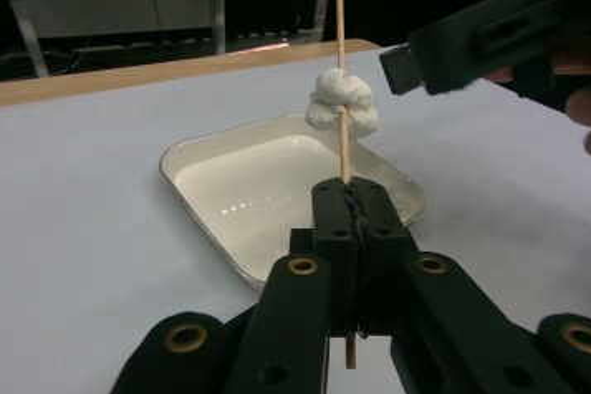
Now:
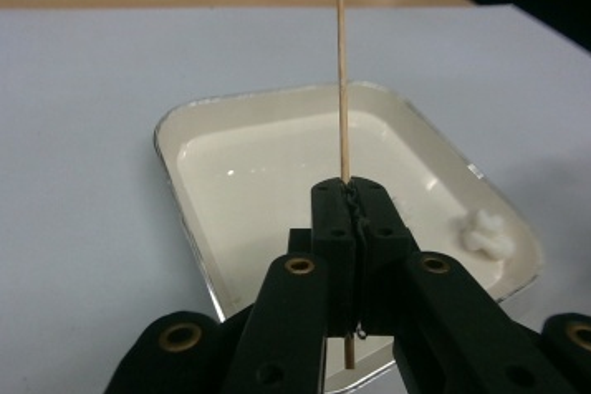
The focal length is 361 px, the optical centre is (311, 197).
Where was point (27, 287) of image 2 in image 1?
[98, 268]
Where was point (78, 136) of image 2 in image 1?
[102, 179]
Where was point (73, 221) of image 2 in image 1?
[116, 229]
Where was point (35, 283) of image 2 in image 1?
[102, 266]
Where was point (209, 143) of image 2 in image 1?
[196, 170]
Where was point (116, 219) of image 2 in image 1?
[144, 224]
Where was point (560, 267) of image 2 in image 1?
[447, 211]
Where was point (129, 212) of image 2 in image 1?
[152, 219]
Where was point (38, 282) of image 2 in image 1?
[104, 265]
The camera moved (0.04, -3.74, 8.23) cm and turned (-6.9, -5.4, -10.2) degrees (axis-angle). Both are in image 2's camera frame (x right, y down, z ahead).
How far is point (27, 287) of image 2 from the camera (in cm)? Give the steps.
In image 1: (98, 268)
Lens distortion: small
Corrected for the turn = (98, 268) rotated by (6.9, 5.4, 10.2) degrees = (138, 188)
Disparity in x = 138 - 27 = 111 px
Pixels from centre = 138 - 311 = -173 px
Depth = (focal length * move right - pixels from centre * move ahead) / disparity = (361 * 0.04 - (-173) * 8.23) / 111 = (14.44 - (-1423.79)) / 111 = 1438.23 / 111 = 13.0 cm
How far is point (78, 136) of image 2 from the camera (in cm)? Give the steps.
In image 1: (102, 179)
Lens distortion: small
Corrected for the turn = (102, 179) rotated by (6.9, 5.4, 10.2) degrees = (152, 104)
Disparity in x = 152 - 78 = 74 px
Pixels from centre = 152 - 311 = -159 px
Depth = (focal length * move right - pixels from centre * move ahead) / disparity = (361 * 0.04 - (-159) * 8.23) / 74 = (14.44 - (-1308.57)) / 74 = 1323.01 / 74 = 17.9 cm
